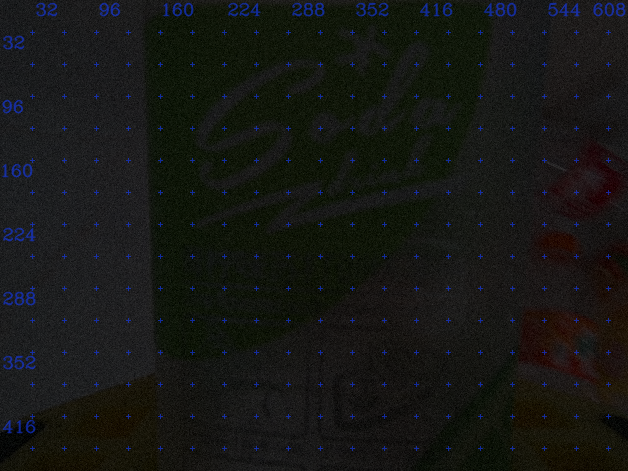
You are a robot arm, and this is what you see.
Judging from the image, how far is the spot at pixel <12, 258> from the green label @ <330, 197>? 26.9 cm
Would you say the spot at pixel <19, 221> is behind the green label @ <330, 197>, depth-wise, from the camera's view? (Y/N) Y
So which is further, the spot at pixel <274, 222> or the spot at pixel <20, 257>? The spot at pixel <20, 257>
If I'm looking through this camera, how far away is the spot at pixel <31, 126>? 26.1 cm
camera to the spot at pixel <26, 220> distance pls 24.7 cm
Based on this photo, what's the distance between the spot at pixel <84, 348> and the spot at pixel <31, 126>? 15.6 cm
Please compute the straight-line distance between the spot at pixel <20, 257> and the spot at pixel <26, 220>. 2.5 cm
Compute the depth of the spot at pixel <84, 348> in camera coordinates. 23.8 cm
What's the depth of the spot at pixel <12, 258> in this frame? 24.0 cm
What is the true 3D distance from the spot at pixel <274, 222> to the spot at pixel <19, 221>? 26.8 cm
